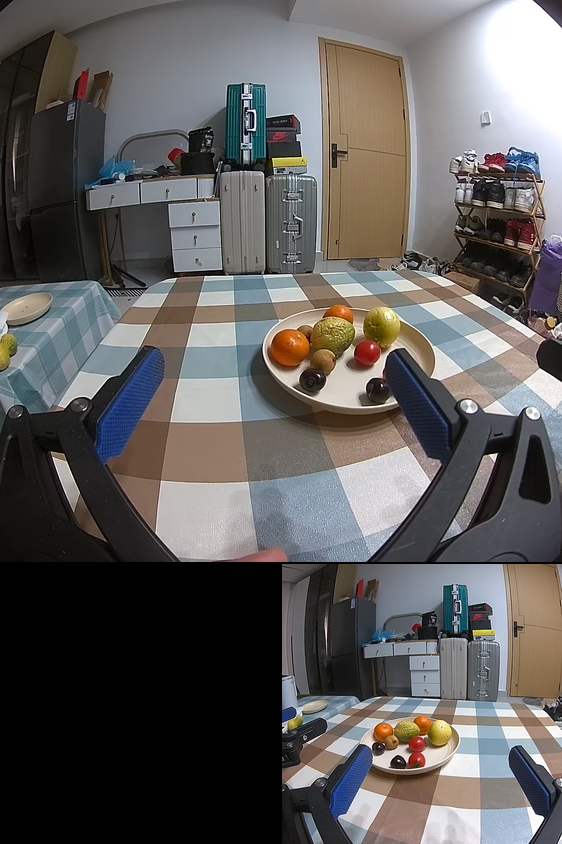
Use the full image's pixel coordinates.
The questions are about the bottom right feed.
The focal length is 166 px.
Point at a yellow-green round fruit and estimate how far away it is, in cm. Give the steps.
Position in the image: (439, 732)
Edges: (439, 719), (439, 745)
Span in the image = 745 - 719 = 26 px
Real span ≈ 5.1 cm
Distance from the camera = focal length × real span / span in the image = 166 × 5.1 / 26 = 32.6 cm
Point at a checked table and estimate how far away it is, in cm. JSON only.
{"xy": [487, 798], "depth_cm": 19.7}
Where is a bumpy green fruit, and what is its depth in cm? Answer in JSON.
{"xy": [407, 731], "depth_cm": 32.0}
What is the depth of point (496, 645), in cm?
161.1
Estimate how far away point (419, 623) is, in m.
2.107
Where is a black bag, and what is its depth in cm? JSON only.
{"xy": [430, 620], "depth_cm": 170.8}
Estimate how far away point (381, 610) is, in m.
2.154
